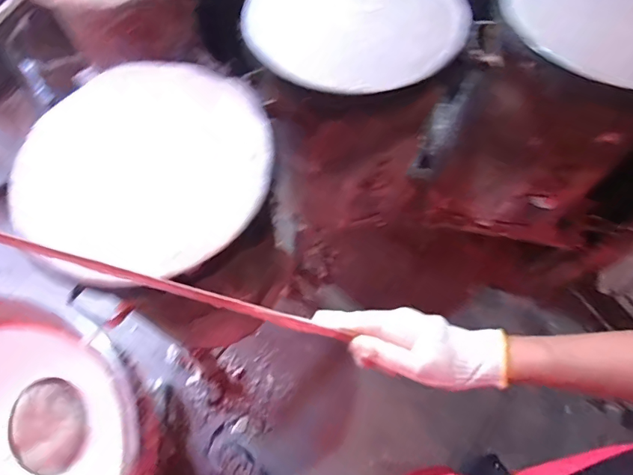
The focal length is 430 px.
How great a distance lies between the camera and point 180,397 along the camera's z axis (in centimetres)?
124.2

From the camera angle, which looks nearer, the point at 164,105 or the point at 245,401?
the point at 164,105

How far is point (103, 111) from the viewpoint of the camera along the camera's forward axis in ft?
2.125

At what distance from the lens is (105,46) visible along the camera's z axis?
0.946 meters

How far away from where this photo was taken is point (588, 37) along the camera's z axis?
884mm

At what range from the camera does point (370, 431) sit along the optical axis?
125.4 centimetres

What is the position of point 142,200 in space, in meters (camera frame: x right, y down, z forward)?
(-0.267, -0.057, 0.639)

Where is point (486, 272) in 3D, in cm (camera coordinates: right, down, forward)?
(55.9, 11.6, 148.2)

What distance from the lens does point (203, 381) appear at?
49.92 inches

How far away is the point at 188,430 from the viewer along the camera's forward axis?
120.1 centimetres

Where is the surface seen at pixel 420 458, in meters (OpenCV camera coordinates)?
(0.283, 0.614, 1.235)

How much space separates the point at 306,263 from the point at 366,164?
0.585 metres

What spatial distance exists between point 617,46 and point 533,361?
2.563 feet

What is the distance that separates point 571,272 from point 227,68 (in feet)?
3.750

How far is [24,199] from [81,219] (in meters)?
0.089

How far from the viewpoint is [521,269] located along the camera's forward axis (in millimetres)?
1429

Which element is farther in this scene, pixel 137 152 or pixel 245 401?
pixel 245 401

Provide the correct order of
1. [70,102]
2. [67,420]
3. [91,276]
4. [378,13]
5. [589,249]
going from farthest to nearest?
[589,249]
[378,13]
[70,102]
[91,276]
[67,420]

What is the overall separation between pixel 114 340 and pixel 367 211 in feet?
2.666

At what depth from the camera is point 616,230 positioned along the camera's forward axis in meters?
1.068

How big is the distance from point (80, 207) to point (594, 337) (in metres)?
0.651

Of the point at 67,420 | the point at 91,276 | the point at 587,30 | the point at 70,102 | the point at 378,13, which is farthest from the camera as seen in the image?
the point at 587,30
